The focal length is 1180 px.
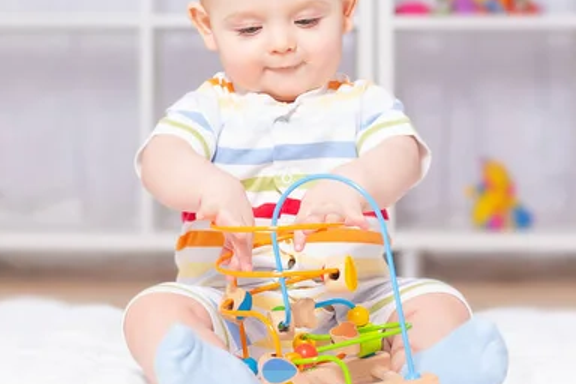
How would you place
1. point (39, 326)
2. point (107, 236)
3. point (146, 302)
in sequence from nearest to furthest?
1. point (146, 302)
2. point (39, 326)
3. point (107, 236)

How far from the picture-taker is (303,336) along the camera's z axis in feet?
3.22

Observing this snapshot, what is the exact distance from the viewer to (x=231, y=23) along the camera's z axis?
3.62 feet

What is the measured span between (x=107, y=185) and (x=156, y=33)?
39 cm

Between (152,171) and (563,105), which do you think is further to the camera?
(563,105)

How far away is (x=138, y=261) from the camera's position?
8.30ft

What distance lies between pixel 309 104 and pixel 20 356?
0.38m

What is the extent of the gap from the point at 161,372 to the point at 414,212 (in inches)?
66.0

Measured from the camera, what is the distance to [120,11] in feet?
8.41

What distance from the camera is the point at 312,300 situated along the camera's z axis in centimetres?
102

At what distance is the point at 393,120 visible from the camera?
114cm

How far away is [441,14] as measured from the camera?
2295 mm

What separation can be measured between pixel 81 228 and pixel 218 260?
1.31 m

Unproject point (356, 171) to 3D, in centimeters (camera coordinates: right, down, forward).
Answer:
(6, -2, 106)

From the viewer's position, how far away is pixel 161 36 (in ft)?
8.13

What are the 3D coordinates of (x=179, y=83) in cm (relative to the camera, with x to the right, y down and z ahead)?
(-23, -23, 253)

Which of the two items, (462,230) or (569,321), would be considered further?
(462,230)

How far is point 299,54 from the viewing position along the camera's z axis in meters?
1.11

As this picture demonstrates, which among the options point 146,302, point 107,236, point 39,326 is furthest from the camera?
point 107,236

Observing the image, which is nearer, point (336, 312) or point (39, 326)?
point (336, 312)

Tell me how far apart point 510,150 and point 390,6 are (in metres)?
0.54

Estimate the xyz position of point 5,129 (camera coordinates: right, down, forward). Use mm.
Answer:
(-616, -135, 2558)

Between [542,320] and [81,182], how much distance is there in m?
1.34
